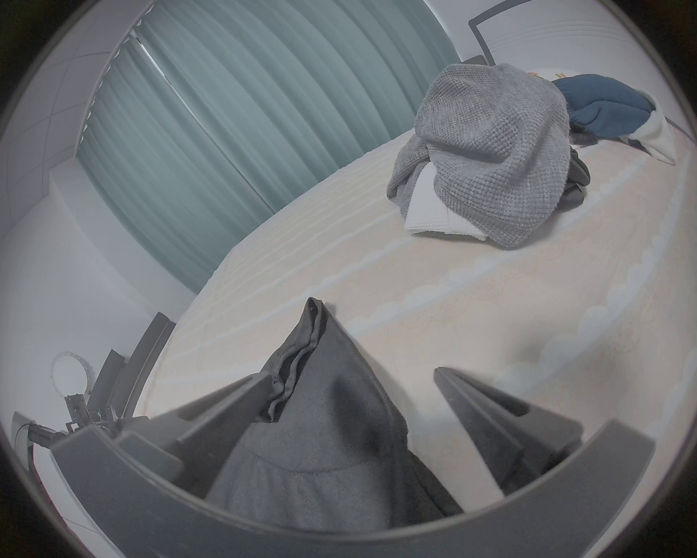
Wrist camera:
Seen from the camera, point column 506, row 242 lies at a depth of 4 in.
The camera sees point column 337, row 138 at a depth of 41 in.
In this image, the depth of point column 449, row 311 is roughly 4 in.
Of point column 227, row 190 and point column 455, row 208, the one farther from the camera is point column 227, row 190.
Straight-line distance, point column 383, row 174 to point column 227, row 190: 55 in.
